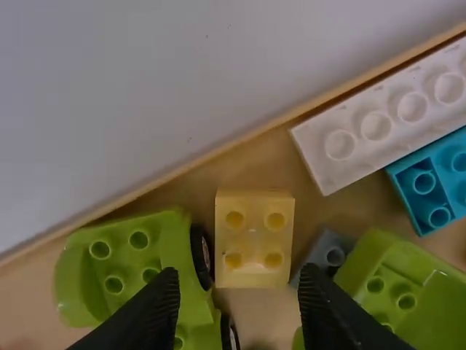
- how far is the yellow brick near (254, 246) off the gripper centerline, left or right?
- right: 0.2 inches
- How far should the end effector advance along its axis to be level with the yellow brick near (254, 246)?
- 1.0 inches
